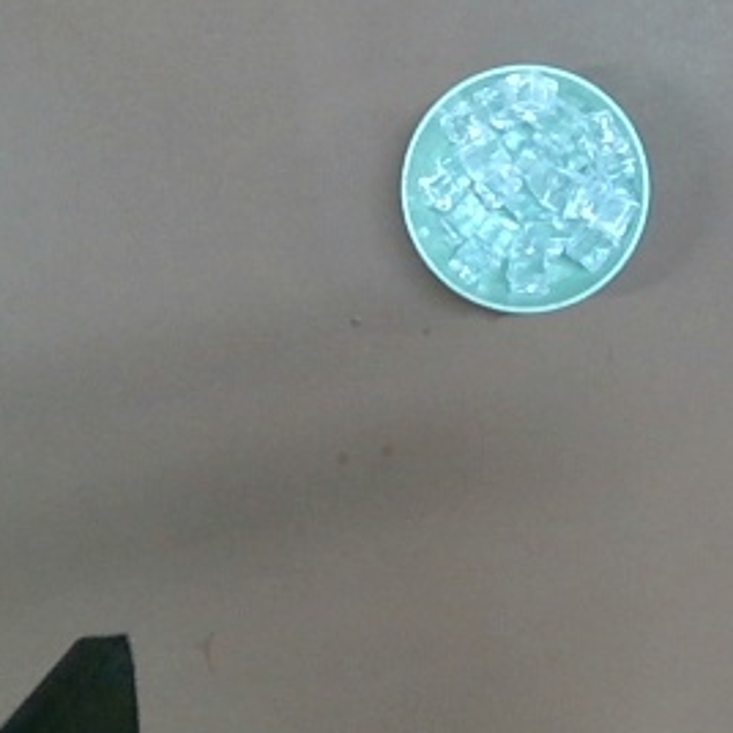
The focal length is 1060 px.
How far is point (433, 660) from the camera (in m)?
0.663
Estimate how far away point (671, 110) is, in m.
0.619
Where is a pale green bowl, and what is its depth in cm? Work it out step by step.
Location: (572, 288)
Endpoints: (403, 188), (649, 188)
Apparent size = 649 - 403 = 246 px
True size: about 13.4 cm
Distance from the camera = focal length * true size / apparent size = 1060 * 13.4 / 246 = 57.7 cm
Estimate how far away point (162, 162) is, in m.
0.629
